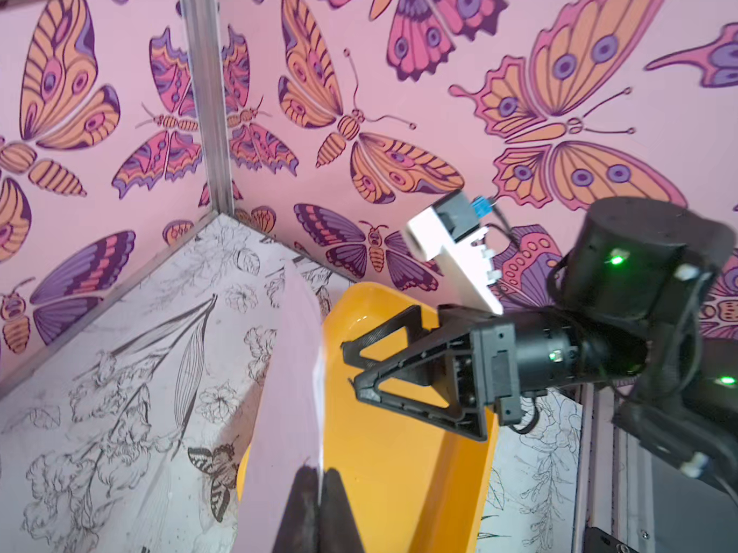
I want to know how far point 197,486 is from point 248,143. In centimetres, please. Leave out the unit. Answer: 51.8
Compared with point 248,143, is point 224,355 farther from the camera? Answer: no
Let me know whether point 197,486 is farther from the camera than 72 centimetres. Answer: no
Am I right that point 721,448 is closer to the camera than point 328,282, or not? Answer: yes
